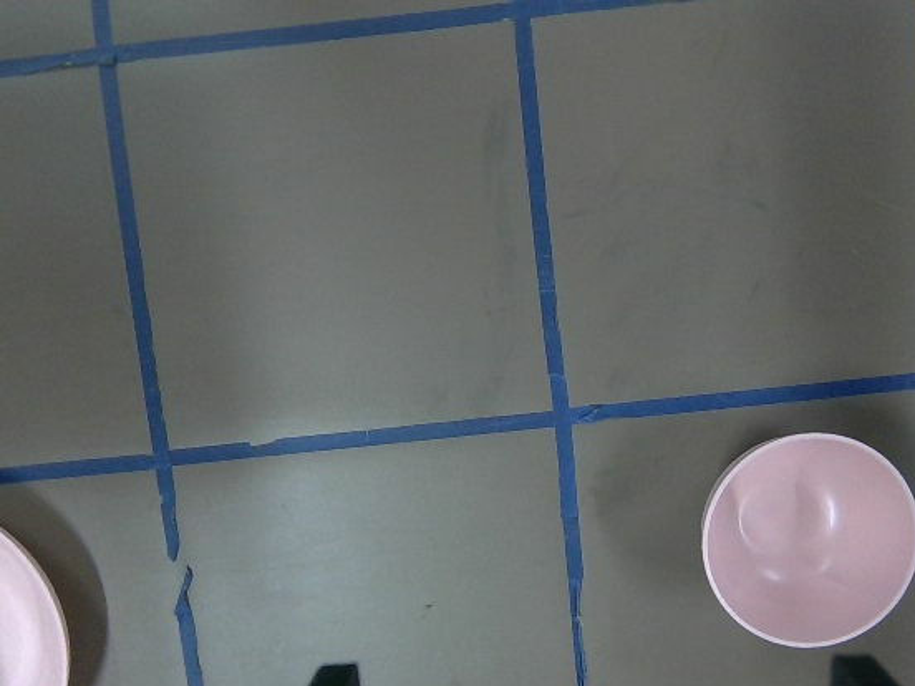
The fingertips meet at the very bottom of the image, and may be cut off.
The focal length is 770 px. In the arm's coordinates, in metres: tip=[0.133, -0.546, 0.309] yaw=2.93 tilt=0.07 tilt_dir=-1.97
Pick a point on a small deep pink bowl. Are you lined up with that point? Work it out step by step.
Small deep pink bowl: pixel (809, 537)
Going straight down, the gripper lands at: (552, 475)
Error right in the image ≈ 0.158 m
Error up in the image ≈ -0.043 m
Image right, in the arm's axes = (cos(yaw), sin(yaw)) = (cos(2.93), sin(2.93)) = (-0.978, 0.210)
Image up, in the arm's axes = (-sin(yaw), cos(yaw)) = (-0.210, -0.978)
Move = error right × image right + error up × image up = 0.158 × (-0.978, 0.210) + (-0.043) × (-0.210, -0.978) = (-0.145, 0.075) m
Target = tip + move = (0.133, -0.546) + (-0.145, 0.075) = (-0.012, -0.471) m
Length of the move = √((-0.145)² + 0.075²) = 0.163 m
Lined up (within 0.02 m)? 0.163 ≥ 0.02, so no
